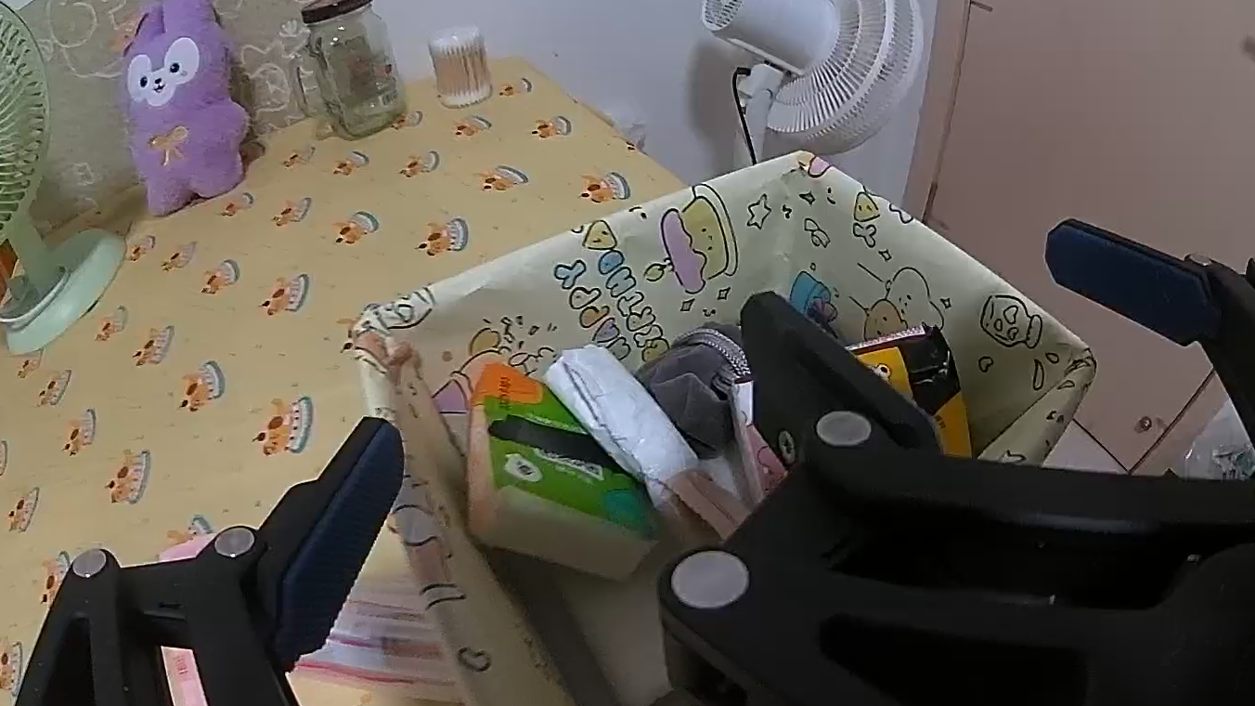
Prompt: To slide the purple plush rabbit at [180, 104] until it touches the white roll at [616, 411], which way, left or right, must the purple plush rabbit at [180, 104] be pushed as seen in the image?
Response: right

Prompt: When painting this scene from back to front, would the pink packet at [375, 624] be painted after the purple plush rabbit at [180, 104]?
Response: yes

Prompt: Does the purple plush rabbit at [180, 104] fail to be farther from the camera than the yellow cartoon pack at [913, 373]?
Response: no

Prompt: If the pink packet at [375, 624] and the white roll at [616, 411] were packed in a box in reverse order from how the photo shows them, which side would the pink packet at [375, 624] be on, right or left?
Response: right

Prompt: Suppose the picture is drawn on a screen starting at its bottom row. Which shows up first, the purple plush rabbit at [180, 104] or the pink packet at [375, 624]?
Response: the pink packet

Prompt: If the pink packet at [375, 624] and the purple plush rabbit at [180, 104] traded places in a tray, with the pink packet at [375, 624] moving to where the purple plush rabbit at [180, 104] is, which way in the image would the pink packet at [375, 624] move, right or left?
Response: left

